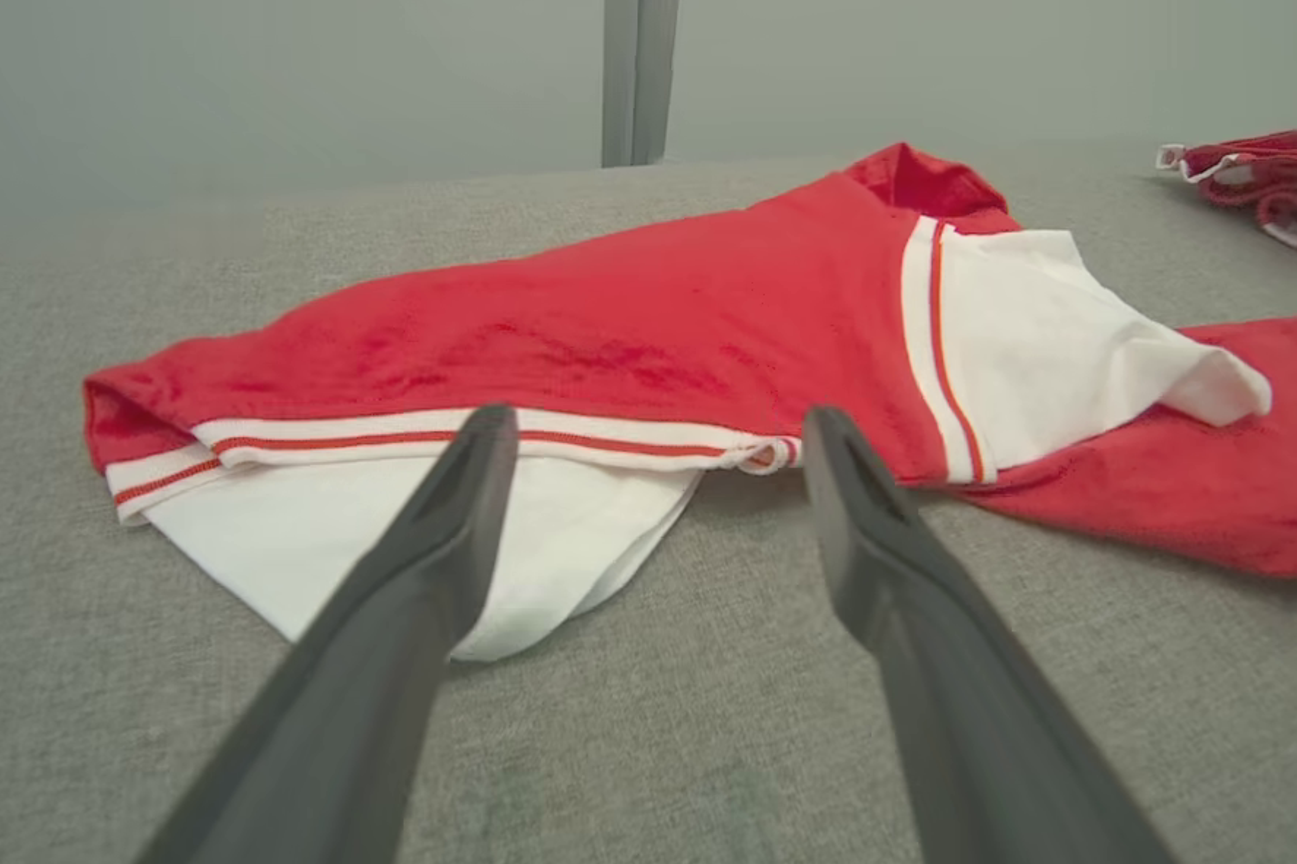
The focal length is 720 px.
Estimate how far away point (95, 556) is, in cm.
17.6
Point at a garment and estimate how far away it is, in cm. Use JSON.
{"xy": [861, 297], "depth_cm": 23.3}
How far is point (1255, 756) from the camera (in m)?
0.162
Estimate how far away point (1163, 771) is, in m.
0.158
